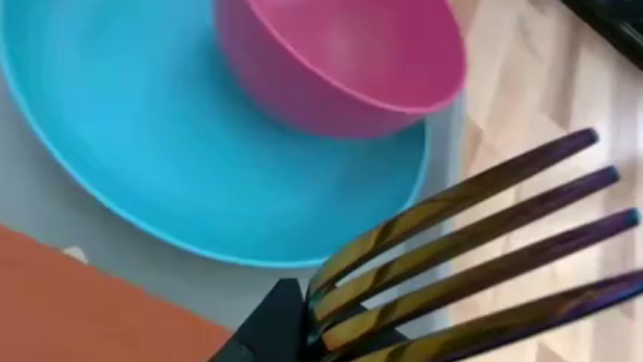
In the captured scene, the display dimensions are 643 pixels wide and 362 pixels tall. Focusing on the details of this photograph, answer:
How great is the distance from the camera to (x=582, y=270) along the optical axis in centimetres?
40.6

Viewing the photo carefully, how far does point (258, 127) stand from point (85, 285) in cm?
14.2

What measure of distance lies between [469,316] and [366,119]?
161 mm

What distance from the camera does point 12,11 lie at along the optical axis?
22.1 centimetres

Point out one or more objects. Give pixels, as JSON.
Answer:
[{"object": "fork", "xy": [485, 264]}]

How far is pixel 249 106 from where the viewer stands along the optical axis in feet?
0.996

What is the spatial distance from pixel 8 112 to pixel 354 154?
203mm

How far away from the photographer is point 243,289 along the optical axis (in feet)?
0.820

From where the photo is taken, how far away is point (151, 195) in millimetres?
242

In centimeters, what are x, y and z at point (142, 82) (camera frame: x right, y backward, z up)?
(-10.4, -27.3, 5.7)

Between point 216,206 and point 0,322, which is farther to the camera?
point 216,206

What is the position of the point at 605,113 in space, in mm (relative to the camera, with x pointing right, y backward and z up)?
(301, -558, 70)

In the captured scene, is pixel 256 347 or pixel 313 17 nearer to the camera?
pixel 256 347

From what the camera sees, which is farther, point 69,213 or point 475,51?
point 475,51

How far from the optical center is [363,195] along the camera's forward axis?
0.308 metres

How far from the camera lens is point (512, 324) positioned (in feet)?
0.199

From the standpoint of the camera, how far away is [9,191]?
0.213 metres

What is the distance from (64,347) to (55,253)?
4.2 cm
